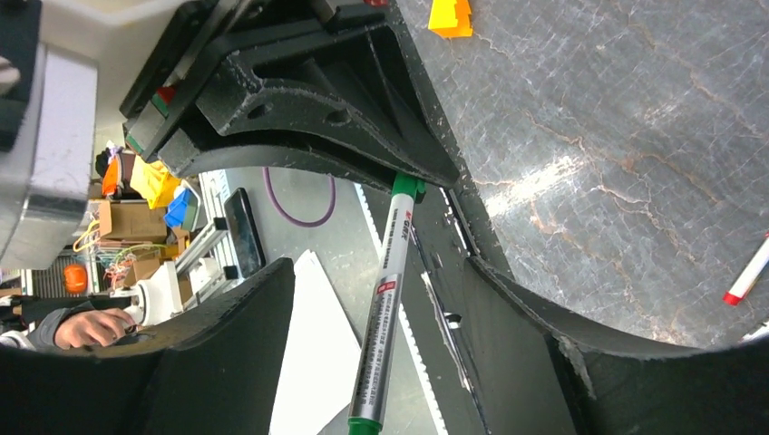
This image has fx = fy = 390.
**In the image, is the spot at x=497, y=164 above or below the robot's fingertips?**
above

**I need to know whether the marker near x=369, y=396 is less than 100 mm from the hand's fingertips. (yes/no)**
yes

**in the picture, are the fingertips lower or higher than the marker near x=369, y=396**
higher

